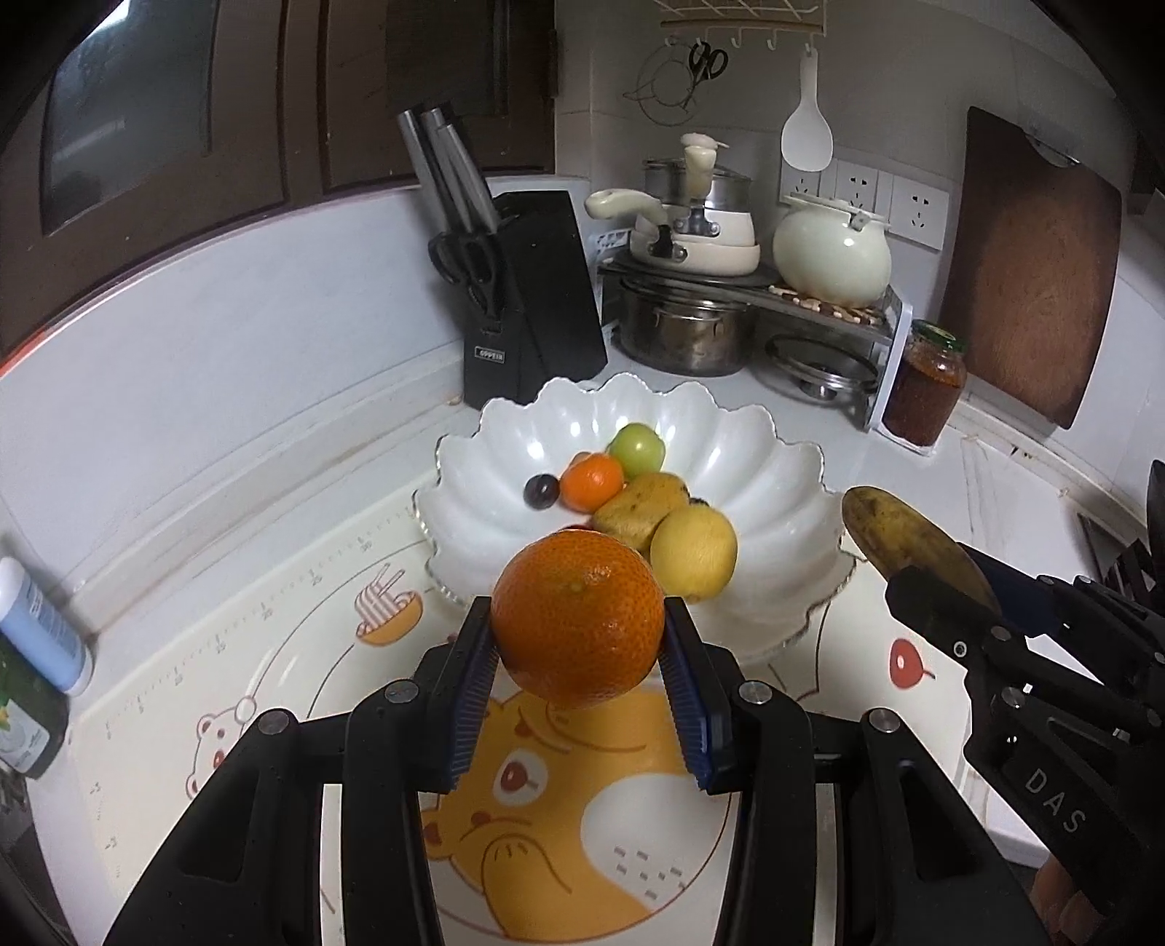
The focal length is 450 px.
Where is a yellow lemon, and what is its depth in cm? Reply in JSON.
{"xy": [692, 552], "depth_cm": 24.8}
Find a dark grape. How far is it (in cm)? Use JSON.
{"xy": [541, 491], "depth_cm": 33.2}
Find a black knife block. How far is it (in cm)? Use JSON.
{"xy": [527, 290], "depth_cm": 38.2}
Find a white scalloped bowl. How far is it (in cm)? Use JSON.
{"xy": [771, 466], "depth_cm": 33.5}
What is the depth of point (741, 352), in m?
0.548
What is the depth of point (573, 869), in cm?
15.9
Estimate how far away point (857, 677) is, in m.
0.232
